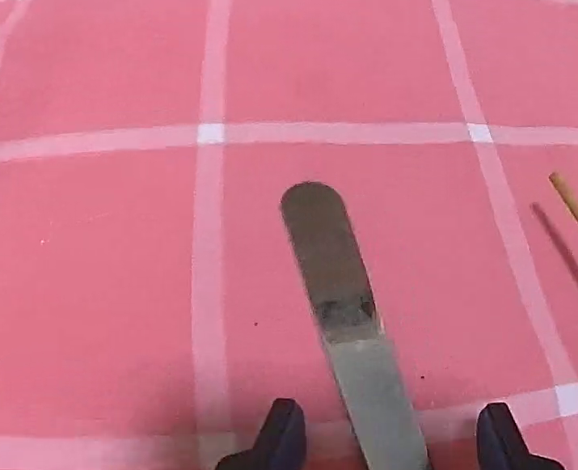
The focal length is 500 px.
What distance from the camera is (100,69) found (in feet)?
0.586

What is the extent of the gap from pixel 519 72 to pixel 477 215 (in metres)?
0.085

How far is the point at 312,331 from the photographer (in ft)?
0.426

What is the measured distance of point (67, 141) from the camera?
0.529 feet

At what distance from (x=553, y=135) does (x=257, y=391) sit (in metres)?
0.149

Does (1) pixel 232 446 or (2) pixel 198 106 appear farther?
(2) pixel 198 106

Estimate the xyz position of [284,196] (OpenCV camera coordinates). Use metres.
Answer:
(-0.002, -0.012, 0.153)

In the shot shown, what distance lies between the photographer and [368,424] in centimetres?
11.4

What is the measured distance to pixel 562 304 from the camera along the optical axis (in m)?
0.137

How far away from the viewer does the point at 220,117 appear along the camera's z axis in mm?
170

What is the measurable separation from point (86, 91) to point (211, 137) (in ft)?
0.186

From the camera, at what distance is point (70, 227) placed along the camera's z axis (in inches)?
5.66

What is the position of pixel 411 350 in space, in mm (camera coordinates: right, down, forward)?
(33, 31, 128)

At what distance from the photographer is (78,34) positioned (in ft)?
0.616

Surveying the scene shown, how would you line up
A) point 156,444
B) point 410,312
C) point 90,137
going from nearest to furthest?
point 156,444
point 410,312
point 90,137

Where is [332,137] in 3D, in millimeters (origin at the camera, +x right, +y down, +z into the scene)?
(14, -33, 168)

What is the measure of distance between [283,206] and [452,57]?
0.104 meters

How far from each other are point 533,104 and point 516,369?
11.6 centimetres

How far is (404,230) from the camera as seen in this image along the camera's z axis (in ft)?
0.490

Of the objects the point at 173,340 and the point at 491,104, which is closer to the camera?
the point at 173,340

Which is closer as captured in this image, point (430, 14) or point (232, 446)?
point (232, 446)

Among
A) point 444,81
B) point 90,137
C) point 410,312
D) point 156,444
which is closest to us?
point 156,444
